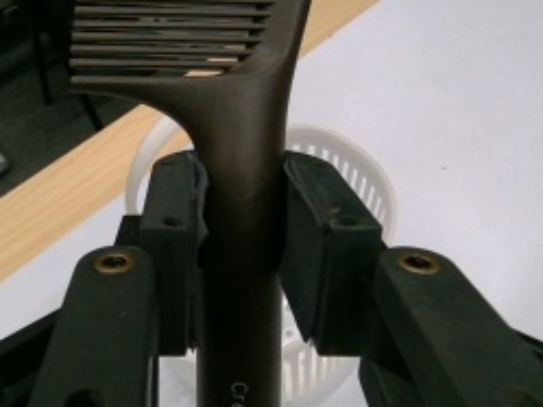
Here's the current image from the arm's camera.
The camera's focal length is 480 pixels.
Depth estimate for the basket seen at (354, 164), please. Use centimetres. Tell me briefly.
It's about 24.6 cm away.
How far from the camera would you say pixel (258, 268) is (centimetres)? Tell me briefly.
About 9.3 cm from the camera.
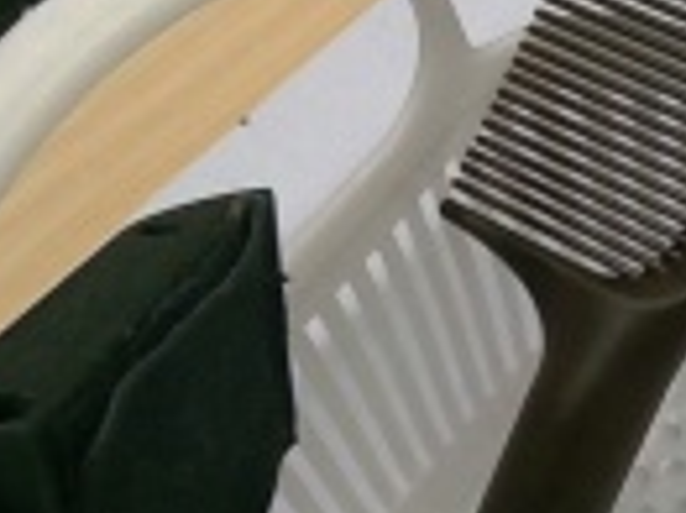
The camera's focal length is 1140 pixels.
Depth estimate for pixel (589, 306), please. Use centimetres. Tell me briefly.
It's about 15.6 cm away.
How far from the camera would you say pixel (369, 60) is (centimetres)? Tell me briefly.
About 30.9 cm from the camera.
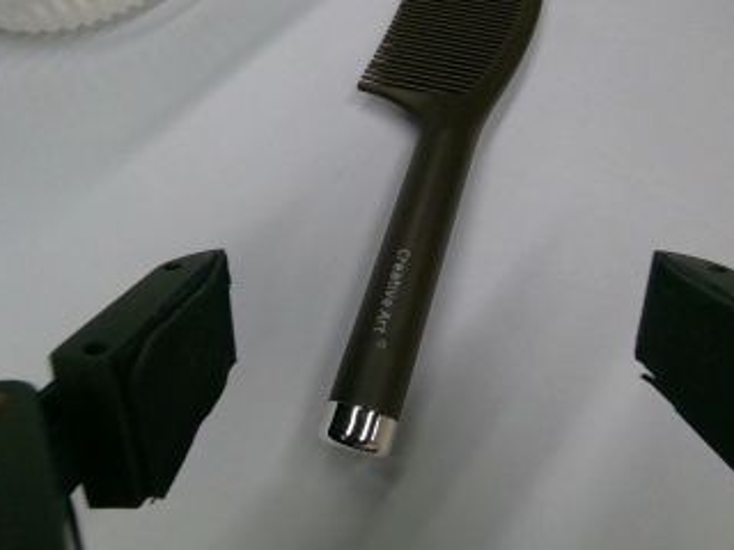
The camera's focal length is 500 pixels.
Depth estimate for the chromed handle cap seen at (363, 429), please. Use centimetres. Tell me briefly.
It's about 12.0 cm away.
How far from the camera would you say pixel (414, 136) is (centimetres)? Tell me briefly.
About 17.2 cm from the camera.
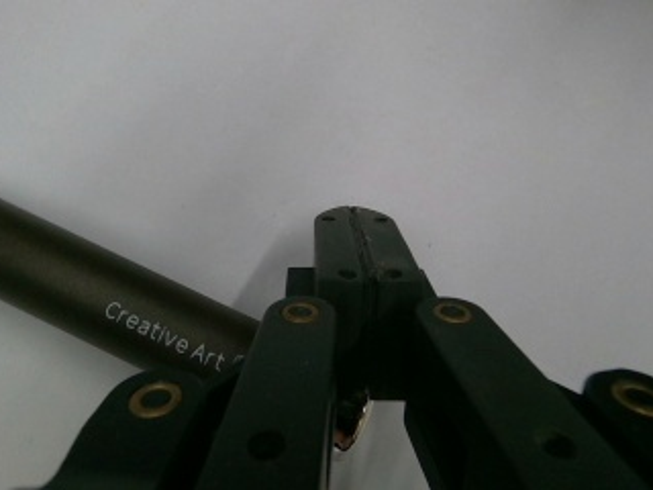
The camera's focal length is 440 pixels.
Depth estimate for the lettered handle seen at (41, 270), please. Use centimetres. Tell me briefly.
It's about 8.8 cm away.
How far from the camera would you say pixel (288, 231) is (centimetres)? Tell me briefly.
About 11.6 cm from the camera.
